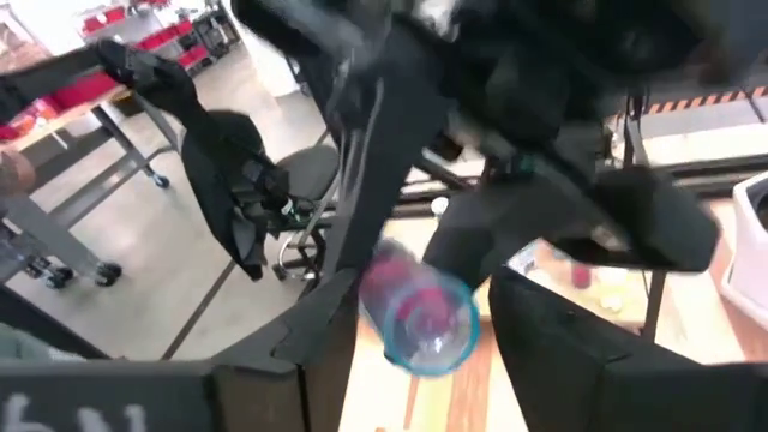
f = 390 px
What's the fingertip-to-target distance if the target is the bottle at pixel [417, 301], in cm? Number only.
2
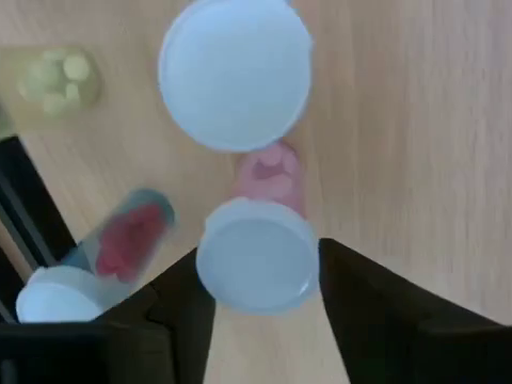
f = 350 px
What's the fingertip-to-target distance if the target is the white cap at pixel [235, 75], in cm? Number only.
7
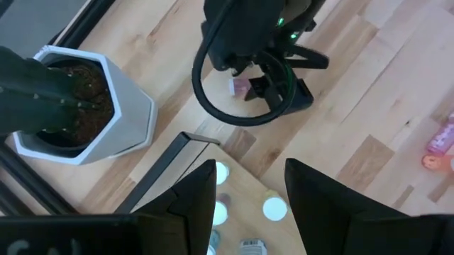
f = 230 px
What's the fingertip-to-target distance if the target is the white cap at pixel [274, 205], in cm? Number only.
17
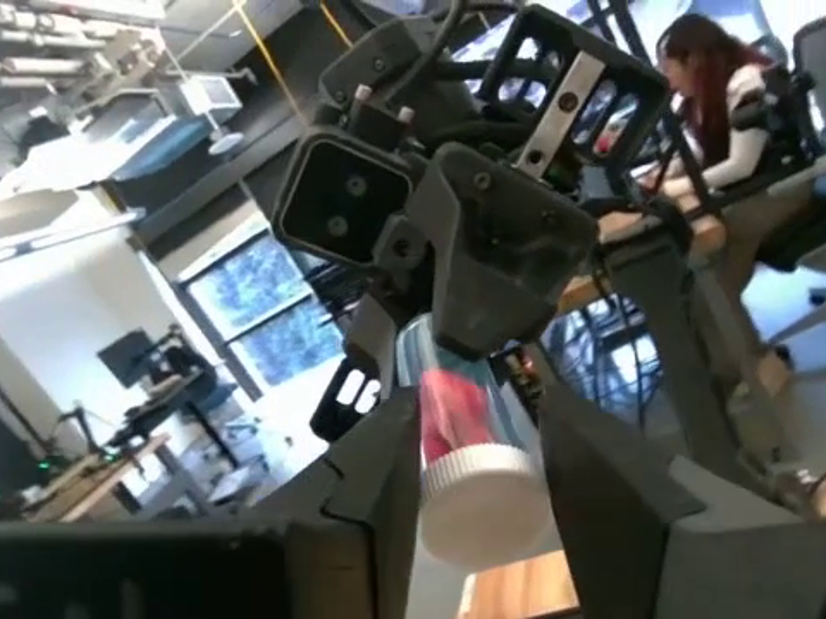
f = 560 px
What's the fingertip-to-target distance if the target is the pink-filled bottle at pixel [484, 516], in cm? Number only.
2
